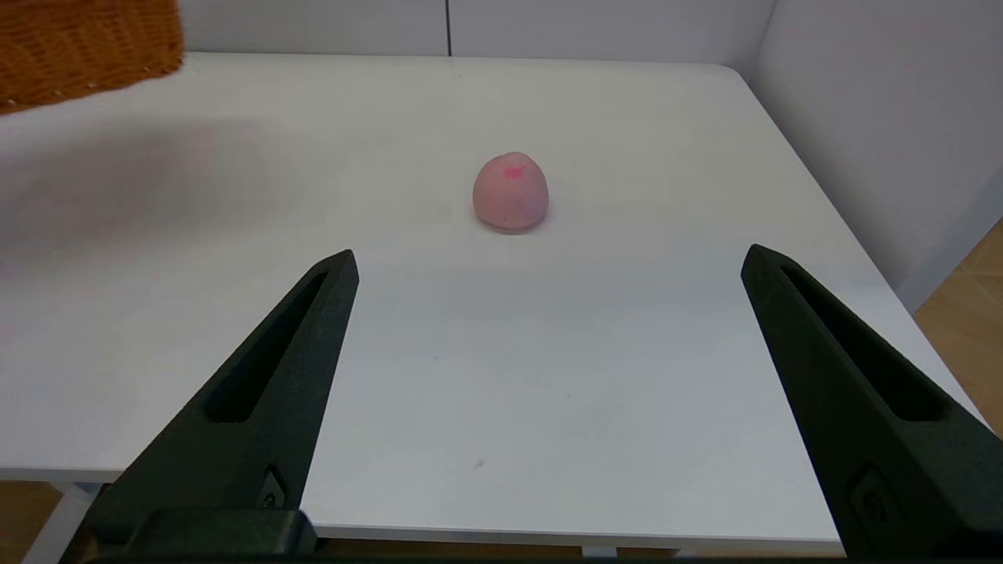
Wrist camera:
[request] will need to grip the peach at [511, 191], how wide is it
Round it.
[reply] roughly 6 centimeters
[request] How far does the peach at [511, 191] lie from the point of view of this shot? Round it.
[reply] roughly 37 centimeters
